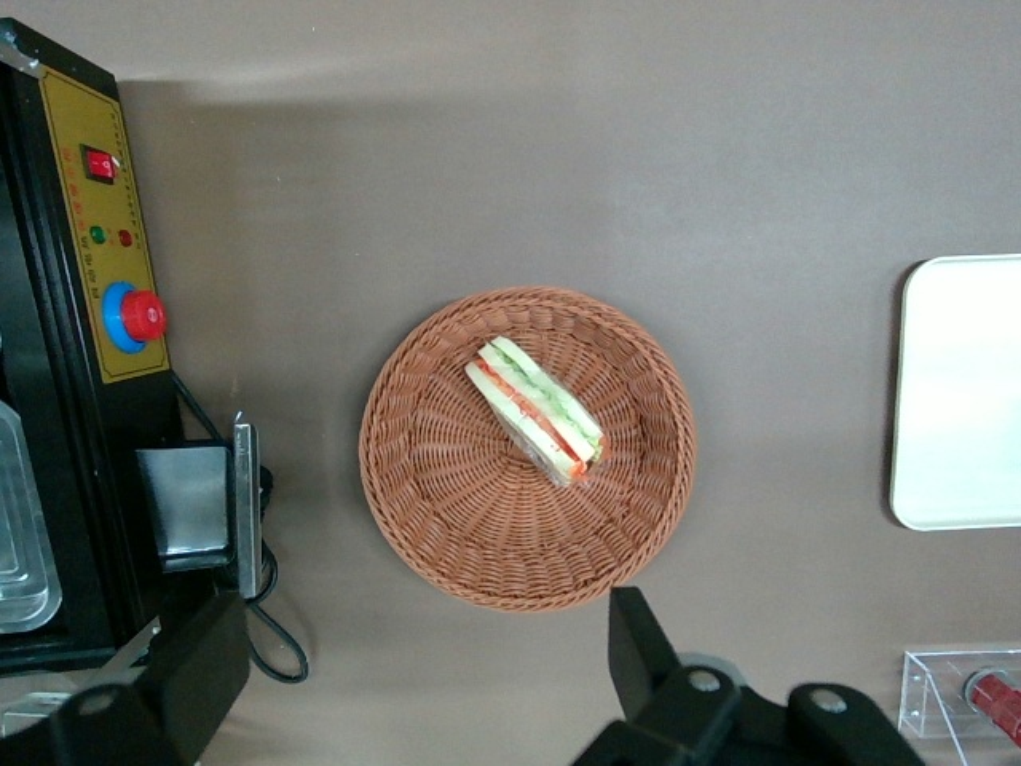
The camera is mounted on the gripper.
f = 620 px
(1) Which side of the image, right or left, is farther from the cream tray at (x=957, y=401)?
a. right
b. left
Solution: b. left
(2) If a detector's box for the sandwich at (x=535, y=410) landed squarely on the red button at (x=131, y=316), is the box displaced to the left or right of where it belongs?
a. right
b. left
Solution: b. left
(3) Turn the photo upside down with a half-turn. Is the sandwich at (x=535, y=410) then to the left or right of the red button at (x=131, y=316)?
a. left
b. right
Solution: a. left
